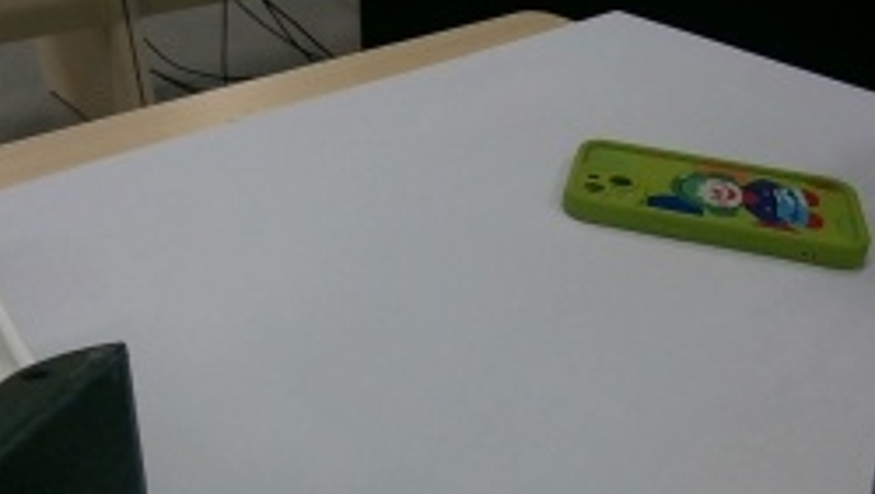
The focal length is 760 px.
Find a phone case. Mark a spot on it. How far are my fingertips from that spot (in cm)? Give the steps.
Where the fingertips would meet: pixel (510, 363), depth ≈ 11.4 cm
Phone case: pixel (701, 197), depth ≈ 39.8 cm
Forward = object depth - fingertip depth = 39.8 - 11.4 = 28.4 cm
Right of the fingertips ≈ 12.5 cm
Down from the fingertips ≈ -6.8 cm
Straight-line distance = √(forward² + right² + down²) = √(28.4² + 12.5² + (-6.8)²) = 31.8 cm
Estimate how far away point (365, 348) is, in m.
0.306
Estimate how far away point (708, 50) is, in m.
0.618
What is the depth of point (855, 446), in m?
0.278
